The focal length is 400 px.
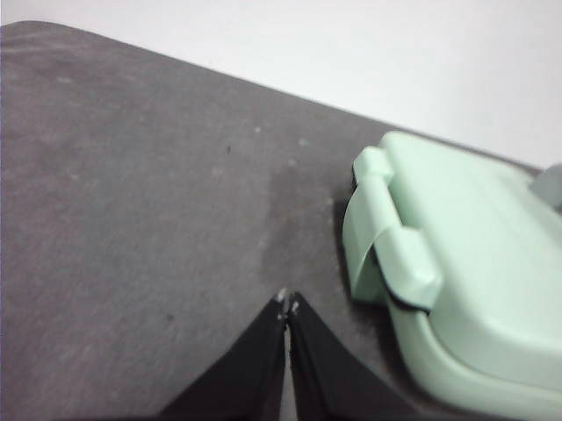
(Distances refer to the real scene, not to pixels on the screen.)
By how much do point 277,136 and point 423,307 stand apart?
1.133 feet

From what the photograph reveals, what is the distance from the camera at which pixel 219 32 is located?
647 millimetres

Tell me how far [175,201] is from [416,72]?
51.9 centimetres

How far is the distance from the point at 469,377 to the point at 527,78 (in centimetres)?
65.5

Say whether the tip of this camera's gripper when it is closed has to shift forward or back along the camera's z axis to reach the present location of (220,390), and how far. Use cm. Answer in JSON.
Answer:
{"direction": "back", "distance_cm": 5.0}

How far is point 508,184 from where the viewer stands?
362 mm

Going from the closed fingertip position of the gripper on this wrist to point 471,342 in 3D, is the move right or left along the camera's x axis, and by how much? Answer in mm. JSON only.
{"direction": "right", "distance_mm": 92}

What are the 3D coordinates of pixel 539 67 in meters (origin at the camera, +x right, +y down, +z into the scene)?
(0.427, -0.244, 0.678)

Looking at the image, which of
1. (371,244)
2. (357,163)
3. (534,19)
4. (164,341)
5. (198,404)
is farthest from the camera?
(534,19)

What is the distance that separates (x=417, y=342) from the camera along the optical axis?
0.23 metres

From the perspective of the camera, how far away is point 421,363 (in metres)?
0.23

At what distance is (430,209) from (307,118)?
0.37 meters

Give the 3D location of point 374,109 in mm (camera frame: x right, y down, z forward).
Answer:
(157, -184, 721)

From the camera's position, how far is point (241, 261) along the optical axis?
0.31 m

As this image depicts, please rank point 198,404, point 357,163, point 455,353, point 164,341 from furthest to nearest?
point 357,163, point 164,341, point 455,353, point 198,404

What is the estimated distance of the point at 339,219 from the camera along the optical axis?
398mm

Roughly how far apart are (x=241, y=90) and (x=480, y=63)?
0.41 metres

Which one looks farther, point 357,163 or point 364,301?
point 357,163

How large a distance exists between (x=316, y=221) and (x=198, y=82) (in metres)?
0.35

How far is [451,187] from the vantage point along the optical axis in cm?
32.0

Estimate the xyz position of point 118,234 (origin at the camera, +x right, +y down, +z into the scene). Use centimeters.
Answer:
(-12.3, 1.7, 29.3)

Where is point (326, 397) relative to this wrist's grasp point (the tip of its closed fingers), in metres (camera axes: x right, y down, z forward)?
(0.006, 0.003, -0.053)

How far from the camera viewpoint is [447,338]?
0.21 m

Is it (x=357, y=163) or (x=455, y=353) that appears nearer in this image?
(x=455, y=353)

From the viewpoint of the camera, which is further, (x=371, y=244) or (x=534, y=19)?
(x=534, y=19)

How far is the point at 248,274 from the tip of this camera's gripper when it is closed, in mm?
179

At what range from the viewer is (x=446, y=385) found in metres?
0.22
